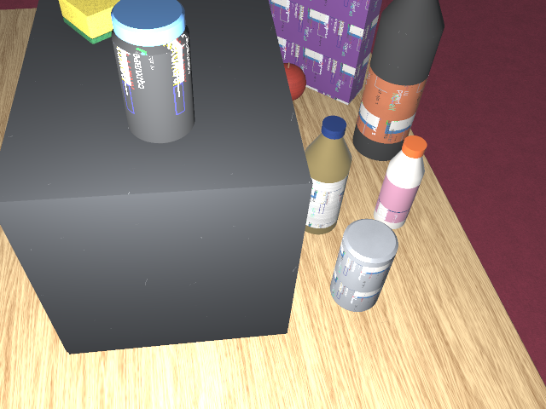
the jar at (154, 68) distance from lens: 17.1 inches
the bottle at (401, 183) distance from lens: 29.4 inches
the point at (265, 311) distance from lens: 25.6 inches
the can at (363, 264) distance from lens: 25.3 inches
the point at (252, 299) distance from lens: 24.6 inches
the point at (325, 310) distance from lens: 28.6 inches
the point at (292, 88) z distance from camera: 37.5 inches
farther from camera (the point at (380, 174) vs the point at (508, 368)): the point at (380, 174)
